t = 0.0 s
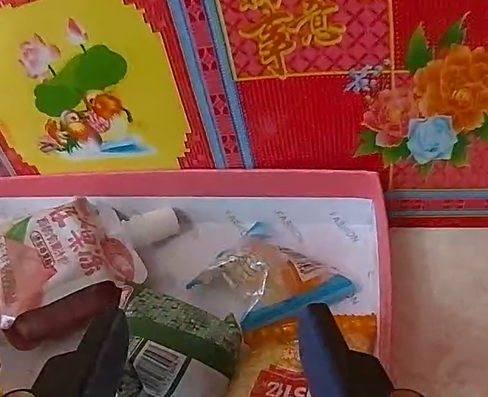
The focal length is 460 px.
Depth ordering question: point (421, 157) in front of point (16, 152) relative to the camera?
Yes.
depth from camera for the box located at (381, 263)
Approximately 168 millimeters.
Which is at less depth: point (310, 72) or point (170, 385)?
Point (170, 385).
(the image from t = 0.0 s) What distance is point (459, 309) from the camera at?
Approximately 175 millimeters.
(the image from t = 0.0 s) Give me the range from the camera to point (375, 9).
Approximately 150 millimeters.
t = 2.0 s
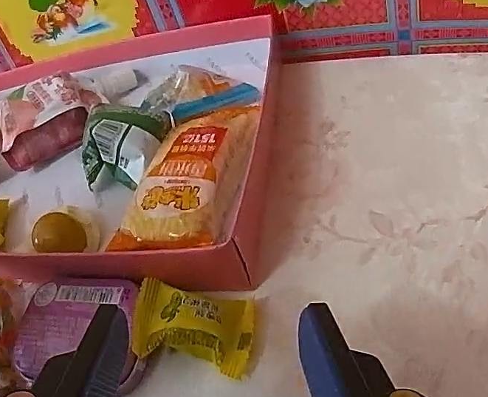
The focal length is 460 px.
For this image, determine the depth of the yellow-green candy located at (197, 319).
Approximately 151 millimeters.
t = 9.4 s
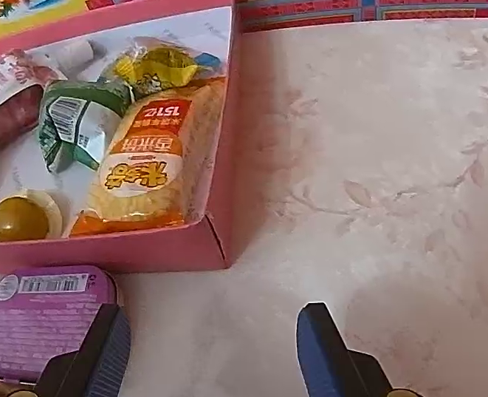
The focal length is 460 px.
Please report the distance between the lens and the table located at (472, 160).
Approximately 175 millimeters.
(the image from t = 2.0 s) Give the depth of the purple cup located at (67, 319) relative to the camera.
Approximately 164 millimeters.
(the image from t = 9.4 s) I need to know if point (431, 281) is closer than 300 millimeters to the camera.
Yes.
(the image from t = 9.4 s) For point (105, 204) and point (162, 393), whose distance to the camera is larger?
Point (105, 204).
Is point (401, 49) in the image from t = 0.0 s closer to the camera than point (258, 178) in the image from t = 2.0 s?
Yes.
